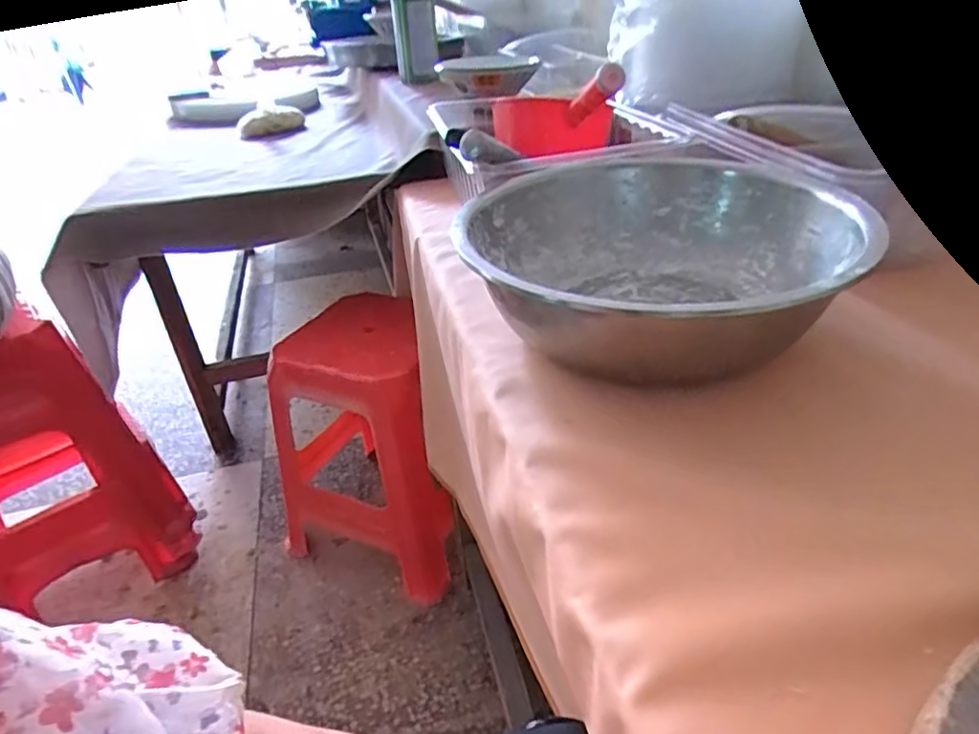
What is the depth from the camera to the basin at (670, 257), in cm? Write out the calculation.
Edges: (451, 243), (888, 243)
Real span parallel to the image plane ≈ 39.8 cm
Apparent span = 888 - 451 = 437 px
Focal length ≈ 600 px
Depth = focal length × real span / apparent span = 600 × 39.8 / 437 = 54.6 cm
